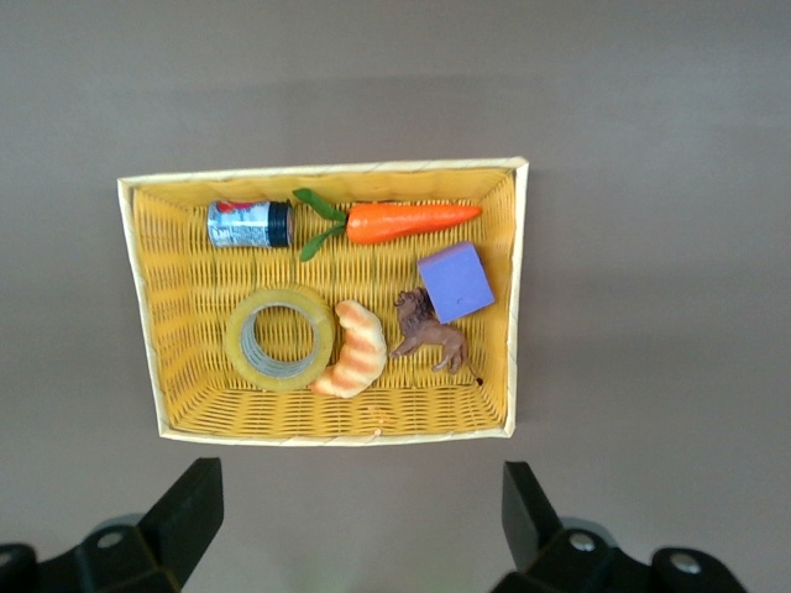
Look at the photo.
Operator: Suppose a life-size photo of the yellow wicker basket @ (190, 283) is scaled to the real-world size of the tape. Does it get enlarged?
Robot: No
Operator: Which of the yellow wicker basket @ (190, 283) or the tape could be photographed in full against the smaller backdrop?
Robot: The tape
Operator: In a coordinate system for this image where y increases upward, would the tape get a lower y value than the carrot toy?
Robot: Yes
